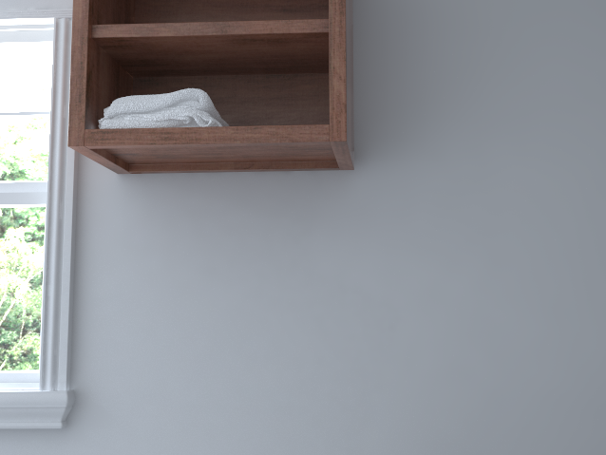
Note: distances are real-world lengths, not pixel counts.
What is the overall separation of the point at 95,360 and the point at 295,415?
0.55 metres

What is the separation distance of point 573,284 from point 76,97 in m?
1.33

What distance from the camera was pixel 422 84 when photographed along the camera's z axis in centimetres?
227

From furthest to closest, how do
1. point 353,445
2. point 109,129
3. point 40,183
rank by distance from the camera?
point 40,183 > point 353,445 > point 109,129

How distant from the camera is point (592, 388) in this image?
2133 mm

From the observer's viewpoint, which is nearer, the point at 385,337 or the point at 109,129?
the point at 109,129

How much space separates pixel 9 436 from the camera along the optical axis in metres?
2.28

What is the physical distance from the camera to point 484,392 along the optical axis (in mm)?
2160

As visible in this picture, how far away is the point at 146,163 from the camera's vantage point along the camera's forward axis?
90.2 inches

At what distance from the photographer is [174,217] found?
2.30 meters

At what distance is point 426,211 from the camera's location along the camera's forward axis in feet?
7.32

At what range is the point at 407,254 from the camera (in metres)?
2.22

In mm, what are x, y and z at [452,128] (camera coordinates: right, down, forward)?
(404, -267, 2250)

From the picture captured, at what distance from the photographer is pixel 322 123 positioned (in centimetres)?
227

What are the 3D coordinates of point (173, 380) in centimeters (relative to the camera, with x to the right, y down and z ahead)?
(-34, 40, 225)

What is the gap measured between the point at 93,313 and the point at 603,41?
1.56 metres

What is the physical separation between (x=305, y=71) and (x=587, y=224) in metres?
0.86

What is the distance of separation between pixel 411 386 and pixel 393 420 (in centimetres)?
10

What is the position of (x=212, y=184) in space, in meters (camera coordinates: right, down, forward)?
(-0.24, -0.12, 2.30)

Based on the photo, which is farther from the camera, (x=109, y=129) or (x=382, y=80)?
(x=382, y=80)

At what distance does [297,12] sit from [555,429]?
1.31 meters

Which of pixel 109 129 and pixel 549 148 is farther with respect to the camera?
pixel 549 148

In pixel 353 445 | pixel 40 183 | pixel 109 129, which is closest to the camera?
pixel 109 129
